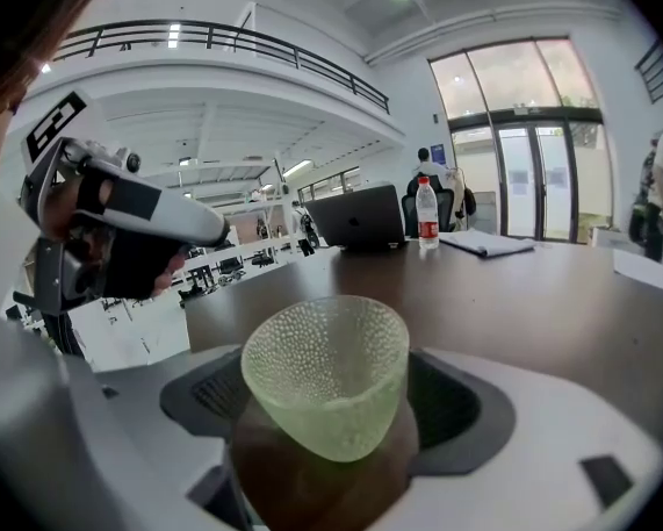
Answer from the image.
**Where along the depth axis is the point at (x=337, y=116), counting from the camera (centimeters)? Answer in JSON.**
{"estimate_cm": 203.9}

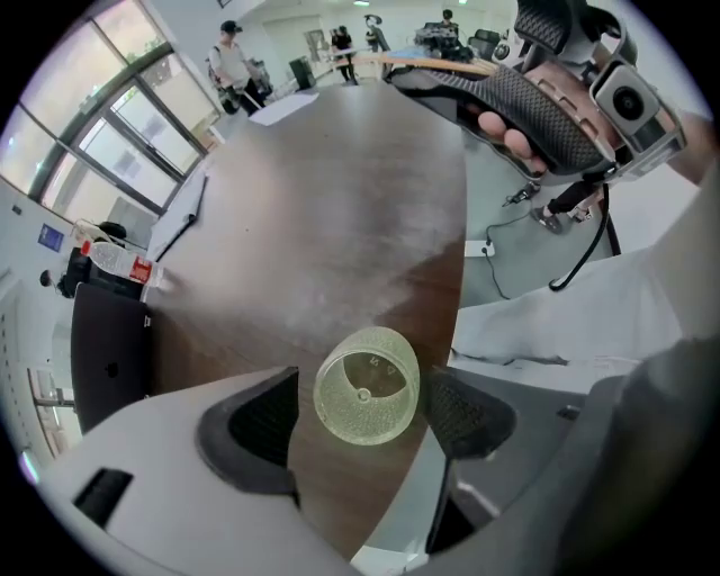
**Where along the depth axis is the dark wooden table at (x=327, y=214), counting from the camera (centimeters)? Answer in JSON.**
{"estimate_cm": 22.5}

